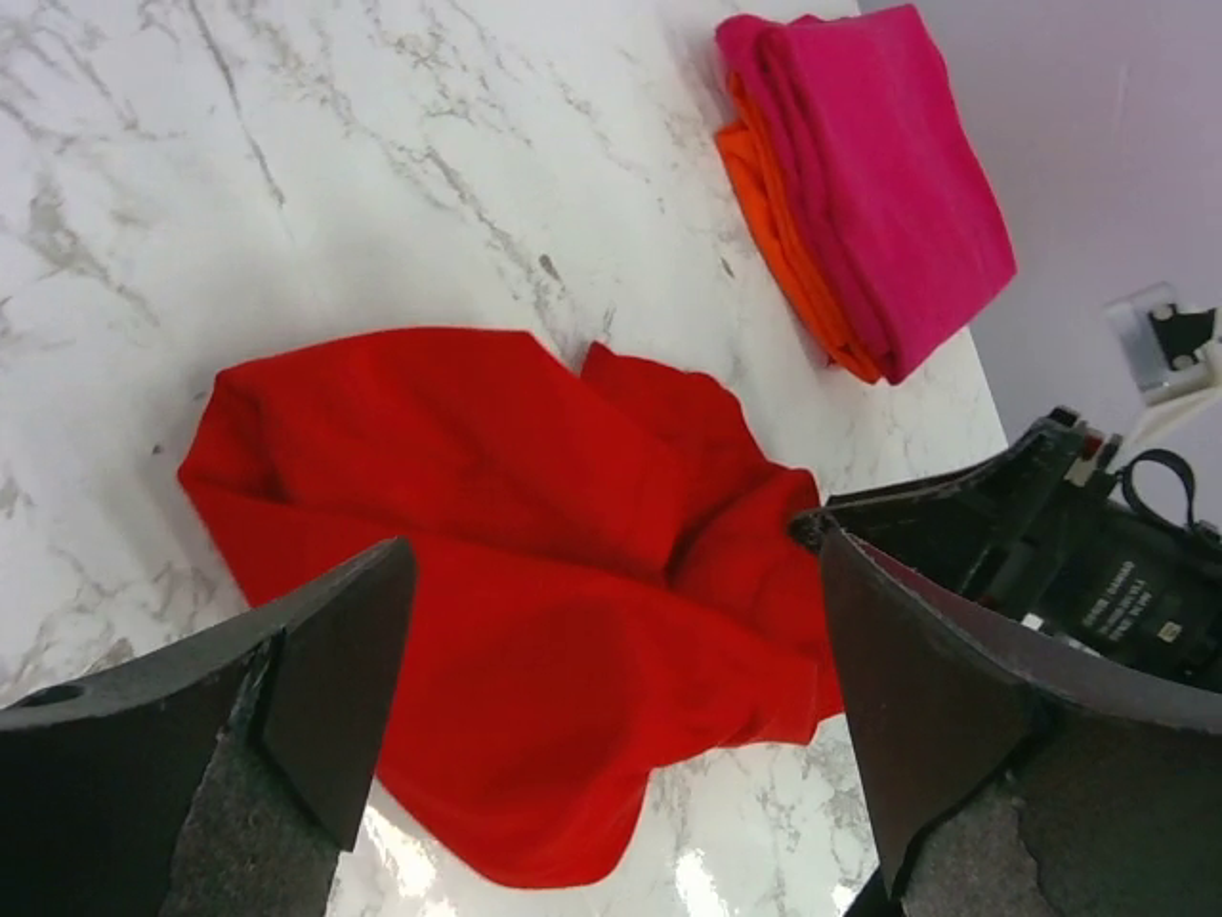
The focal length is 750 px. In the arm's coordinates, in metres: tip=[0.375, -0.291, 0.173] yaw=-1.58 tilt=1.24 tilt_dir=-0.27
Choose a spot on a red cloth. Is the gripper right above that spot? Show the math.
Red cloth: pixel (617, 616)
Going straight down, the gripper lands at: (349, 606)
Gap right in the picture ≈ 0.066 m
Gap up in the picture ≈ -0.004 m
Picture right, in the arm's axes = (cos(yaw), sin(yaw)) = (cos(-1.58), sin(-1.58)) = (-0.009, -1.000)
Picture up, in the arm's axes = (-sin(yaw), cos(yaw)) = (1.000, -0.009)
Move = gap right · picture right + gap up · picture up = 0.066 · (-0.009, -1.000) + (-0.004) · (1.000, -0.009) = (-0.005, -0.066) m
New position = tip + move = (0.375, -0.291) + (-0.005, -0.066) = (0.370, -0.357) m
Distance to move = √((-0.005)² + (-0.066)²) = 0.066 m
Lined up (within 0.02 m)? 0.066 ≥ 0.02, so no
